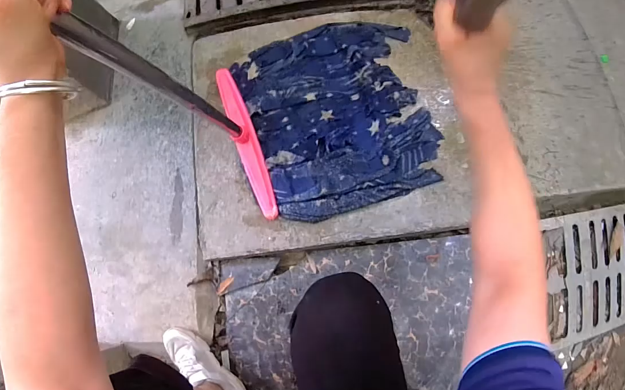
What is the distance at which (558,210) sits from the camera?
2.498 feet

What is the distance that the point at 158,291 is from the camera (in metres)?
0.78

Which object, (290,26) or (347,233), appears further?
(290,26)

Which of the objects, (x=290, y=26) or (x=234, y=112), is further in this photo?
(x=290, y=26)

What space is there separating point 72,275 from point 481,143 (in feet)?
1.24

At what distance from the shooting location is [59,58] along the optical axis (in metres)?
0.18

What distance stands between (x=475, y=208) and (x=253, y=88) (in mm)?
604

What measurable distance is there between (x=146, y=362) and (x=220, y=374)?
236 mm

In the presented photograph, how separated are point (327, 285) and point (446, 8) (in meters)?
0.35

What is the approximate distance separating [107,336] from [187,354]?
272 mm

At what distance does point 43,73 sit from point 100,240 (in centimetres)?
78.8

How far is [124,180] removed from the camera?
0.84 m

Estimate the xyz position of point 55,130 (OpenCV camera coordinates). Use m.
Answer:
(-0.172, -0.050, 0.192)

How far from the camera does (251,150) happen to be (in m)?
0.75

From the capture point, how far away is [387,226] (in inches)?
29.65

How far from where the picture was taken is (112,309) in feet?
2.59

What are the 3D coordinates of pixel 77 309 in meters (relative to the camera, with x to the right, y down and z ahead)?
(-0.169, 0.080, 0.204)

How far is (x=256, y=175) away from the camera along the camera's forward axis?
0.75 metres

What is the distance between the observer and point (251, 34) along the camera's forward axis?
87.3cm

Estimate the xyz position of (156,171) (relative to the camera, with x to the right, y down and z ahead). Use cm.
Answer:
(-39.2, -6.7, 83.6)
